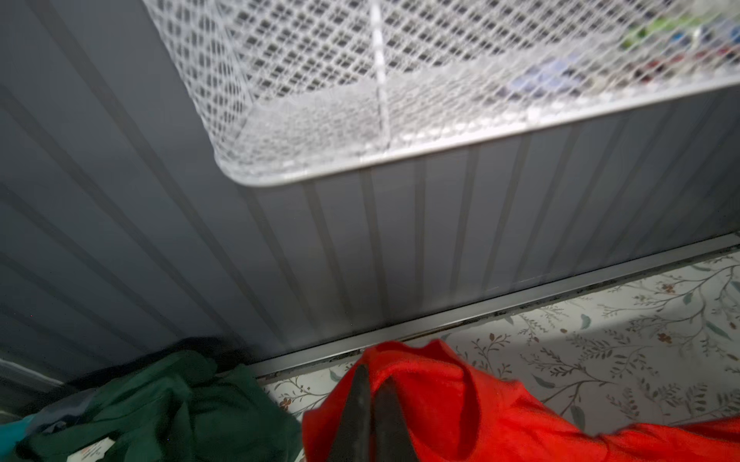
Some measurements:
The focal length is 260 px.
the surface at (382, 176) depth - 261 millimetres
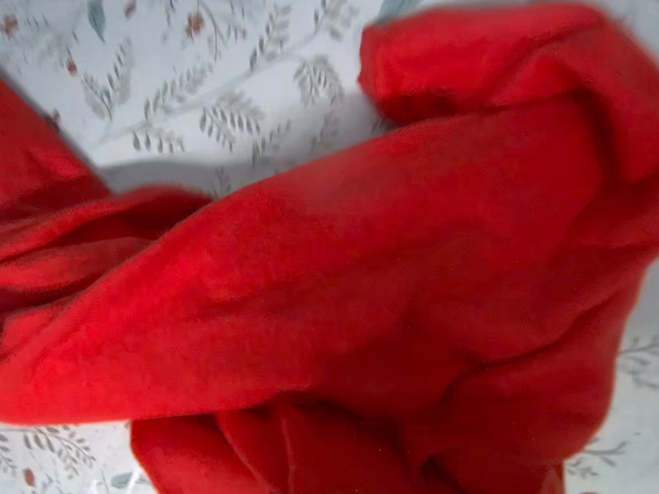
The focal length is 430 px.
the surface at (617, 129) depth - 185 millimetres
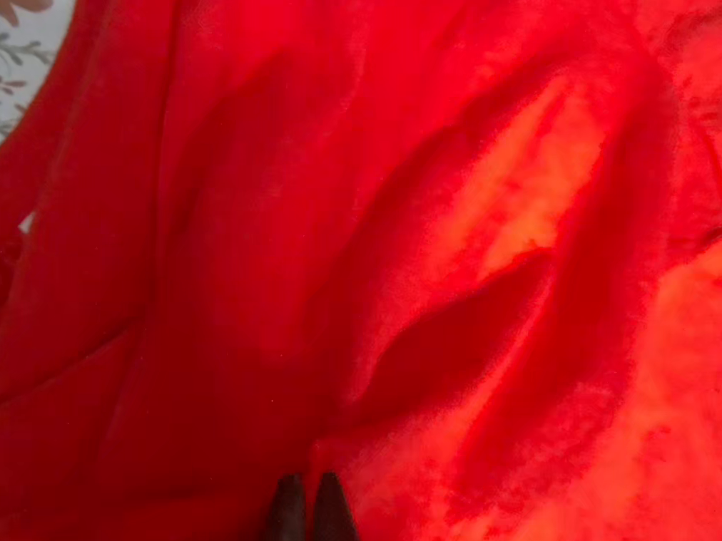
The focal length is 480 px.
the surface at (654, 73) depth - 147 millimetres
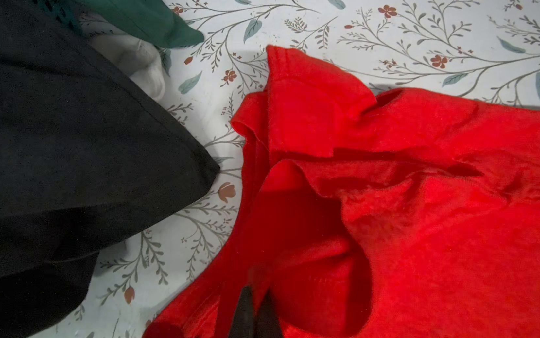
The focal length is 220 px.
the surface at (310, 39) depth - 240 millimetres
